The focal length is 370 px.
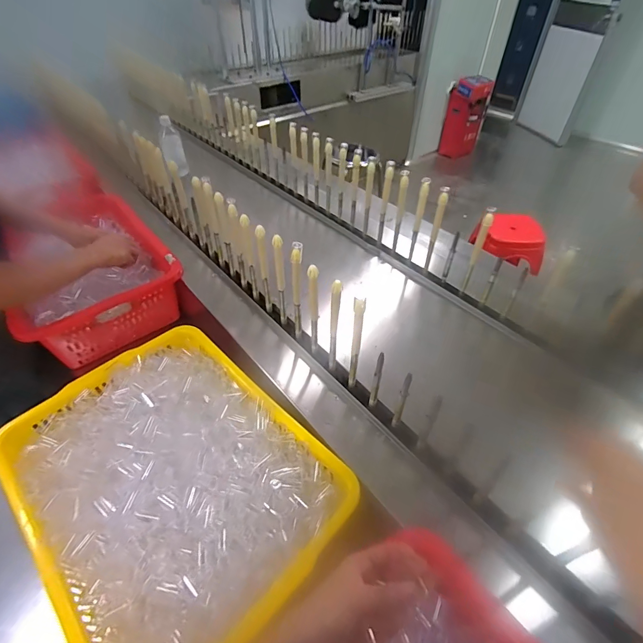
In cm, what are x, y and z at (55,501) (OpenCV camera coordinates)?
(-37.8, 25.5, 52.7)

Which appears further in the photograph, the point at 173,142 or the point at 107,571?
the point at 173,142

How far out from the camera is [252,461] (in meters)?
0.554

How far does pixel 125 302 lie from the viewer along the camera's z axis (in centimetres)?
81.4

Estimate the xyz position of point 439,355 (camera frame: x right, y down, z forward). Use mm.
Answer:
(256, 74, 803)

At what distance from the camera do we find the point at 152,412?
0.606m

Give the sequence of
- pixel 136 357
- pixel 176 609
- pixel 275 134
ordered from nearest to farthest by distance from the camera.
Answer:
pixel 176 609
pixel 136 357
pixel 275 134

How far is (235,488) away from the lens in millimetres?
529

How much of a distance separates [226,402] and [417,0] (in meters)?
2.680

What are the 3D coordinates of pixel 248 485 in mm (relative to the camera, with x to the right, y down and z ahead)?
(-105, 235, 533)

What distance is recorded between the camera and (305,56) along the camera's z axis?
2.337 meters

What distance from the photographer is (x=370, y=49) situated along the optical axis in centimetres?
230.9

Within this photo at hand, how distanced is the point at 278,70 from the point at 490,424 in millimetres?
2238

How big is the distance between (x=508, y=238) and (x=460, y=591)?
155.7cm

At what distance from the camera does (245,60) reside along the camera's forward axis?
2.116 metres

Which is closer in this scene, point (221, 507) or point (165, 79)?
point (221, 507)

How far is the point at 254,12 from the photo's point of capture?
193.1 cm

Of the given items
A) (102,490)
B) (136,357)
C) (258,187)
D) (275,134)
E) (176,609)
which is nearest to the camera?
(176,609)

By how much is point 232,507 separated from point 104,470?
0.212 m

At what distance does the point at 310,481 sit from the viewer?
54.4cm

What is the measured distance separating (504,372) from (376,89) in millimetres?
2355

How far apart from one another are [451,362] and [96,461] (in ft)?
2.206

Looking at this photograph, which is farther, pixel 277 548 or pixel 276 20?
pixel 276 20
